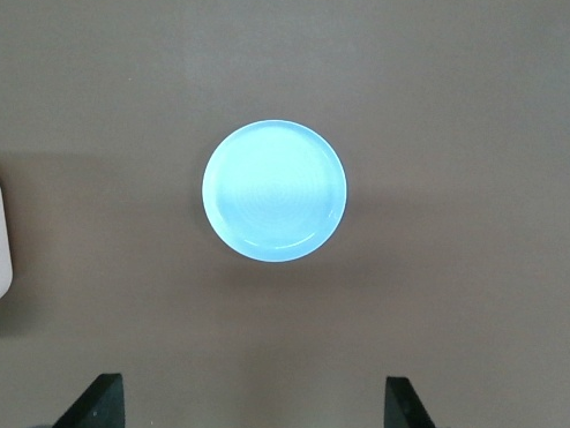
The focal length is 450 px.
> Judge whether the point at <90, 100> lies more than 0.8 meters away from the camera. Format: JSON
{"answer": false}
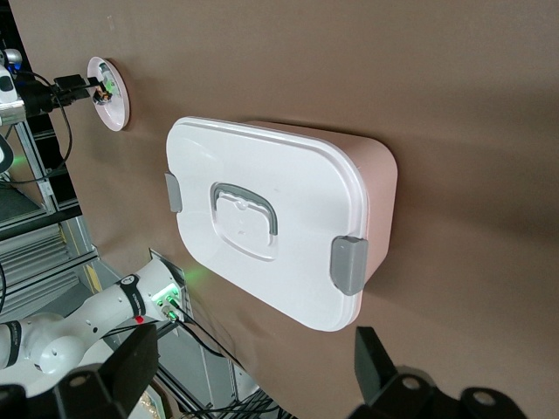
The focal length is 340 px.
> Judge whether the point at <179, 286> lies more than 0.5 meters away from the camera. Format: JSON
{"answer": true}
